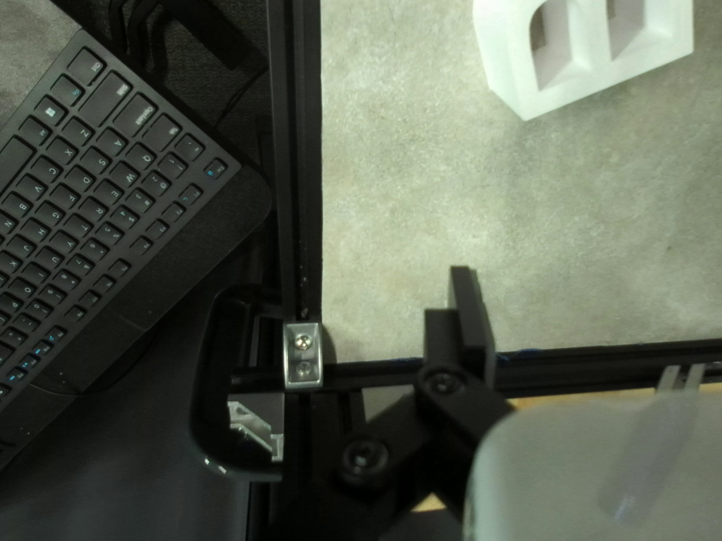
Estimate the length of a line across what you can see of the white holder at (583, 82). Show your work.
Actual span ≈ 7.0 cm
Edges: (481, 60), (676, 60)
Apparent span = 676 - 481 = 195 px
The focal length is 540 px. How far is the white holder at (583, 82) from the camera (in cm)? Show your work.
Depth = focal length × actual span / apparent span = 540 × 7.0 / 195 = 19.4 cm
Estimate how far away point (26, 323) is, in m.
0.435
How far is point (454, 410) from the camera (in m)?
0.100
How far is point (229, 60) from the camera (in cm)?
100.9
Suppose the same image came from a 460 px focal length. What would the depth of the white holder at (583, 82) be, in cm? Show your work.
Depth = focal length × actual span / apparent span = 460 × 7.0 / 195 = 16.5 cm
